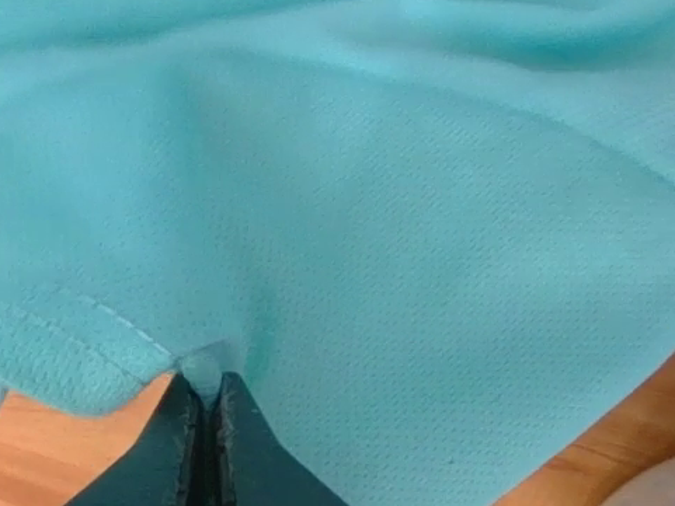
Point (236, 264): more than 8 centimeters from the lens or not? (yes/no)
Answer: Yes.
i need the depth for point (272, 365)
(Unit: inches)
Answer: 7.5
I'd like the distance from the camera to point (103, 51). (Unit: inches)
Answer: 8.4
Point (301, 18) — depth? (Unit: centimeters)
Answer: 21.5
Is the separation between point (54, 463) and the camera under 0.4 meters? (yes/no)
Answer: Yes.
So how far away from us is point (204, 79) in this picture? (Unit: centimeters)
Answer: 21.1
